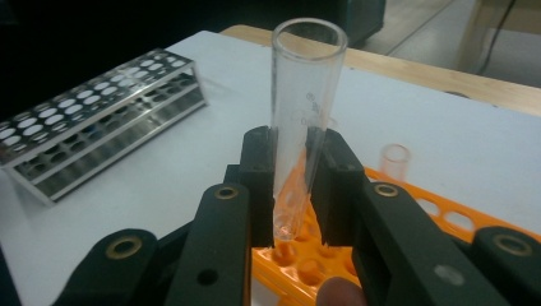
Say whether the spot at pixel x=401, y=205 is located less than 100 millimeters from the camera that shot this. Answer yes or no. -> Yes.
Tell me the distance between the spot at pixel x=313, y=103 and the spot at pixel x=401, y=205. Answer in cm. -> Approx. 3.4 centimeters.
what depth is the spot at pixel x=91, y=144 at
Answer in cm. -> Approx. 33.0 centimeters.
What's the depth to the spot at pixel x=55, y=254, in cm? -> Approx. 27.7 centimeters.
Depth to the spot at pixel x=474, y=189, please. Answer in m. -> Approx. 0.269 meters.
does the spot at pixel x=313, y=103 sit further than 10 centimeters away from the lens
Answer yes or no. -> No.
